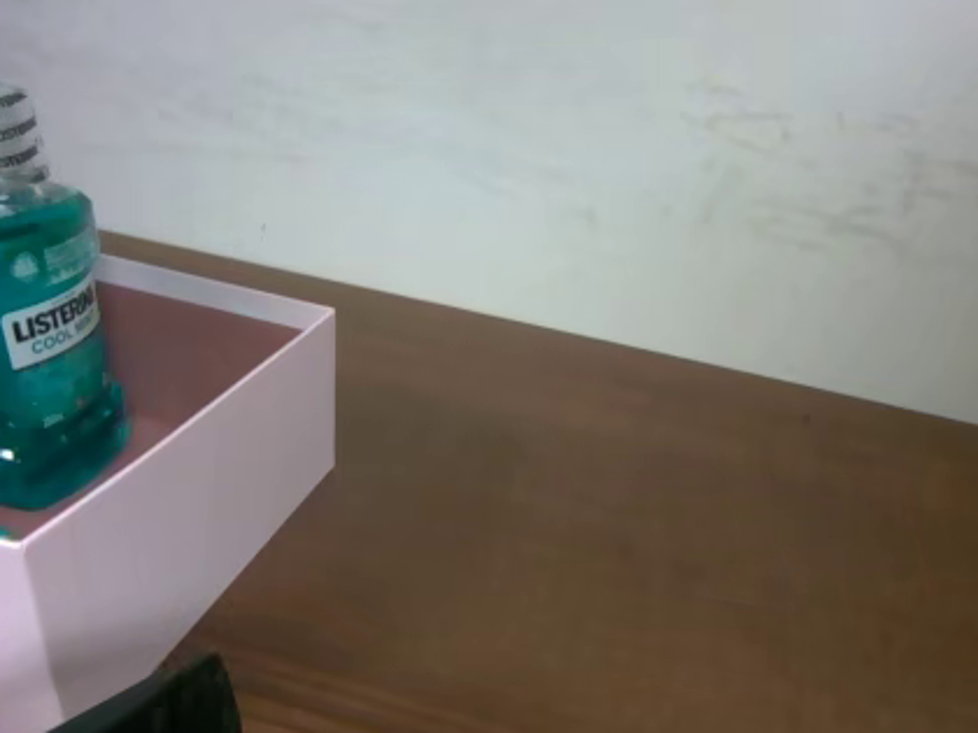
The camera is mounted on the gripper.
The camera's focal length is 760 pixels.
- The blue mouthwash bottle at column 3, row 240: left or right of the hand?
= left
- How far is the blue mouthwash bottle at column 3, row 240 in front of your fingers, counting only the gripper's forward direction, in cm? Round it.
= 22
